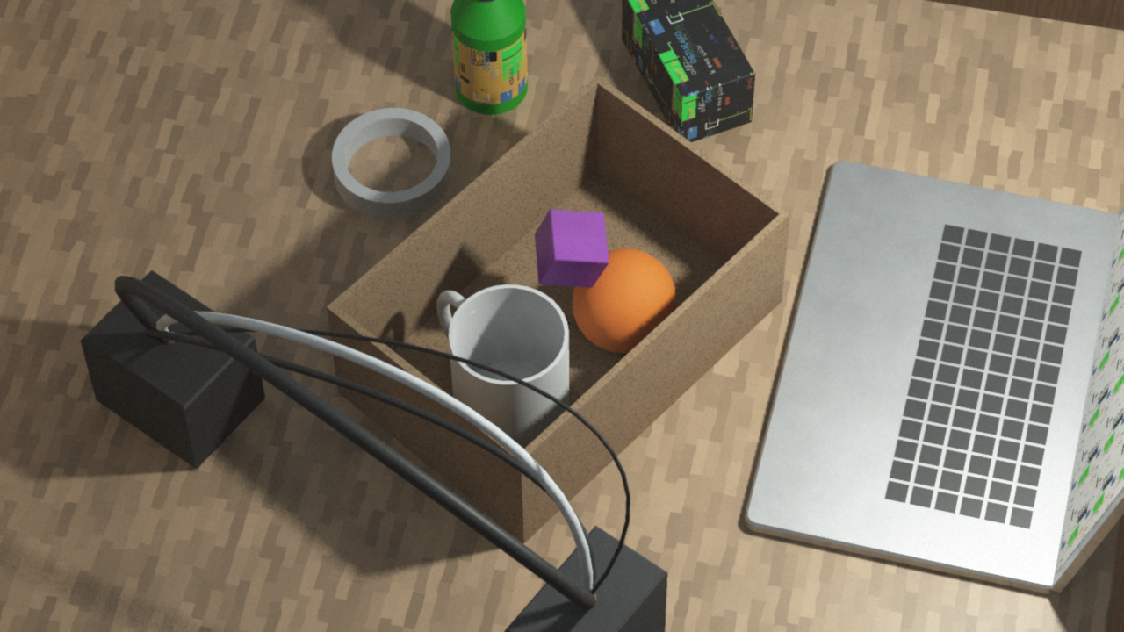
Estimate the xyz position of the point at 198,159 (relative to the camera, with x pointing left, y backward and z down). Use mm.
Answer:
(301, -2402, -130)

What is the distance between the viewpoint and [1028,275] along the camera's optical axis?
2.32 metres

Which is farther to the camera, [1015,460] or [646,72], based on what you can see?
[646,72]

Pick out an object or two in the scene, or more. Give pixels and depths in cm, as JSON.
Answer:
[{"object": "box", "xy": [689, 64], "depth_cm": 236.9}, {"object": "laptop", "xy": [951, 382], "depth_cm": 225.9}]

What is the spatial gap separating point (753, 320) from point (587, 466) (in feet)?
0.64

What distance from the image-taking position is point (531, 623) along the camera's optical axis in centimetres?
202.8

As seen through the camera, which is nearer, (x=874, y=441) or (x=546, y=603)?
(x=546, y=603)

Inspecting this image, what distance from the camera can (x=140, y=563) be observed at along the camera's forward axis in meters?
2.19

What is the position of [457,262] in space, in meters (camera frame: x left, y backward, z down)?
(0.082, -2.287, -0.043)

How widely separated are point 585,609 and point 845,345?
1.249ft

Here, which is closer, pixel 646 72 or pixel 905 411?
pixel 905 411

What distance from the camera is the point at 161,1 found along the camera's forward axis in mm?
2497

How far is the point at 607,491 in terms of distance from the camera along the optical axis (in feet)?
7.29

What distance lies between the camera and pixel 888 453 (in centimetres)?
222.5

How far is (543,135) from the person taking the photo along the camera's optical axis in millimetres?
2272

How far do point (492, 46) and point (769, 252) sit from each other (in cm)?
29.8

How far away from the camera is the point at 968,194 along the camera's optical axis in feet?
7.74

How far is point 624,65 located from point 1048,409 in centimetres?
47.8
